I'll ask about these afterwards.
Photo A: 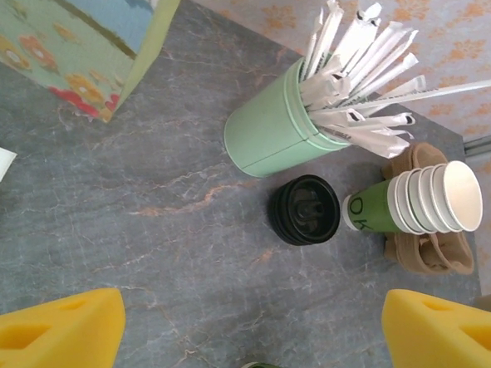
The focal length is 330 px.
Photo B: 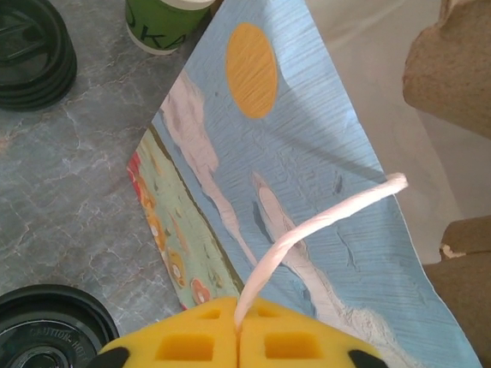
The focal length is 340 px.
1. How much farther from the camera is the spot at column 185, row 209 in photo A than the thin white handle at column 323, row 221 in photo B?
31.6 cm
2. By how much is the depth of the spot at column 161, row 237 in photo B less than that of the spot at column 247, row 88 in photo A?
18.4 cm
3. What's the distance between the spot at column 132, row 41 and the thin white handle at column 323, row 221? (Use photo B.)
33.6 cm
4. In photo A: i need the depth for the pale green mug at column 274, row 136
36.1 cm
